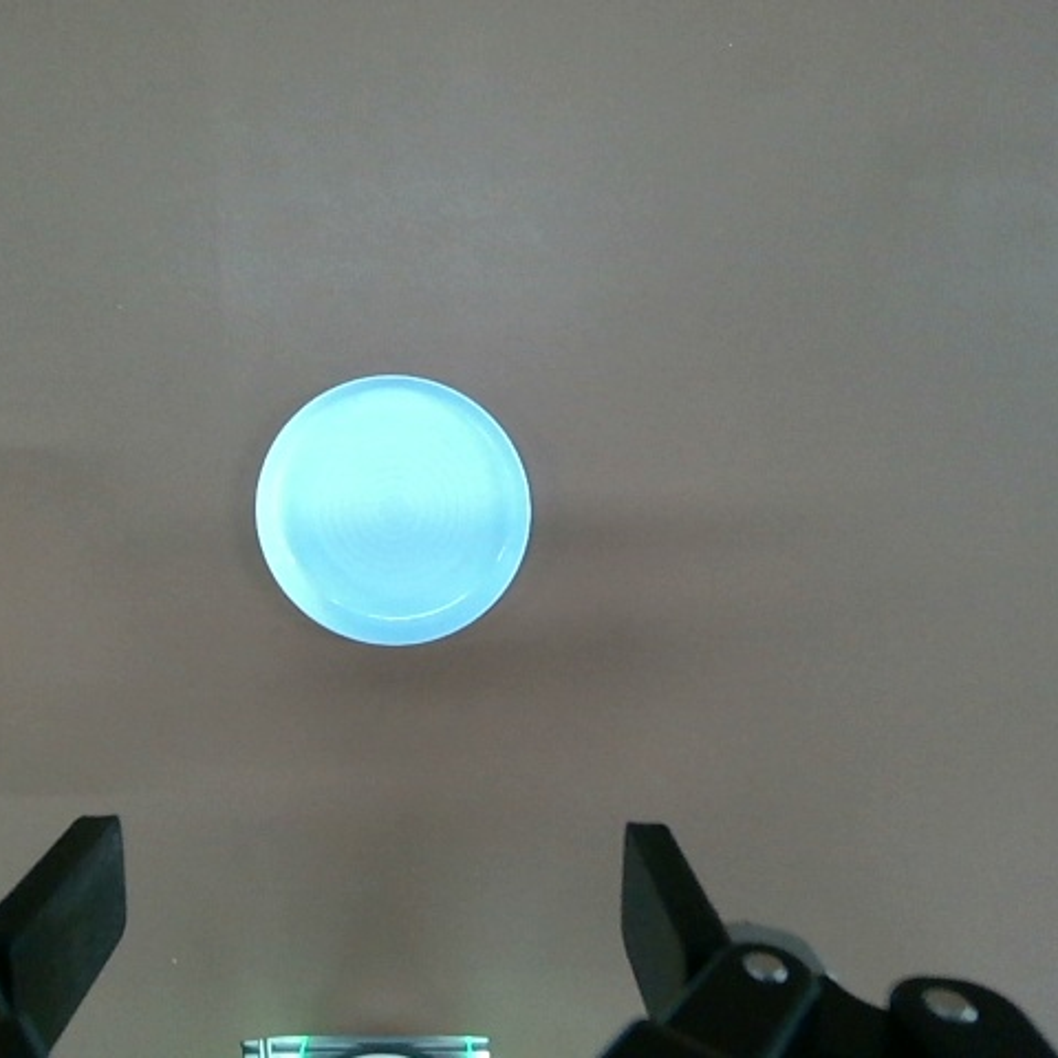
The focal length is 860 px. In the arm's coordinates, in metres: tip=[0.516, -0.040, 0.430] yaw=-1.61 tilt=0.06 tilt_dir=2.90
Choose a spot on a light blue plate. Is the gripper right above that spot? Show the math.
Light blue plate: at (395, 490)
Spot straight below the gripper: (423, 510)
Error right in the picture ≈ -0.019 m
Error up in the picture ≈ 0.014 m
Picture right, in the arm's axes = (cos(yaw), sin(yaw)) = (cos(-1.61), sin(-1.61)) = (-0.039, -0.999)
Picture up, in the arm's axes = (-sin(yaw), cos(yaw)) = (0.999, -0.039)
Move = error right * picture right + error up * picture up = -0.019 * (-0.039, -0.999) + 0.014 * (0.999, -0.039) = (0.015, 0.018) m
Goal = tip + move = (0.516, -0.040) + (0.015, 0.018) = (0.531, -0.022) m
Length of the move = sqrt(0.015^2 + 0.018^2) = 0.023 m
Lined up (within 0.02 m)? 0.023 >= 0.02, so no
